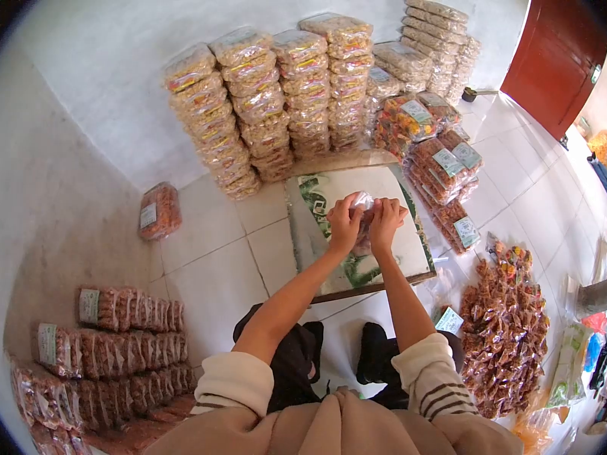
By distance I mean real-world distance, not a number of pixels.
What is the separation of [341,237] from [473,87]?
5.691ft

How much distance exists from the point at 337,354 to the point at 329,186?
537 mm

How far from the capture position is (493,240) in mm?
762

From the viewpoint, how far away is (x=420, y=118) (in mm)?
701

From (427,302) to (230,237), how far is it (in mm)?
770

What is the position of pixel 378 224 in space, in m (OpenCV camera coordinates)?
(0.146, -0.006, 0.437)

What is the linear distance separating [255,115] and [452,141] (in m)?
0.710

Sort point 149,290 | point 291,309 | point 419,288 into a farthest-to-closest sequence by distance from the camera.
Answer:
point 149,290, point 419,288, point 291,309

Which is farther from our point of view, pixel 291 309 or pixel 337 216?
pixel 337 216

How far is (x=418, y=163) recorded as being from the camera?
764mm

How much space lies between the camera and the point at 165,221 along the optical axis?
812 mm

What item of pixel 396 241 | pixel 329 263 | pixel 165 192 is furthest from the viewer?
pixel 165 192

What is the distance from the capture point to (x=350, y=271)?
61.5 centimetres

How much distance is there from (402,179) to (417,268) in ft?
0.982

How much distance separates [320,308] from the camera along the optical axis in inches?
28.46

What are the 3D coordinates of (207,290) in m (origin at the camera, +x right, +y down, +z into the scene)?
(-0.365, 0.236, 0.810)

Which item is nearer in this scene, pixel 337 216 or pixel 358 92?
pixel 337 216

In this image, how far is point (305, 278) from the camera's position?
37.6 centimetres

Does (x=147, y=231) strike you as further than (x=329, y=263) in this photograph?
Yes

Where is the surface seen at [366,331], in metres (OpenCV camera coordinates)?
(0.205, 0.337, 0.681)

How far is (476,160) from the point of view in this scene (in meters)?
0.661

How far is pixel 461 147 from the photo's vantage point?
2.248 feet

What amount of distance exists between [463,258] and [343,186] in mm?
560
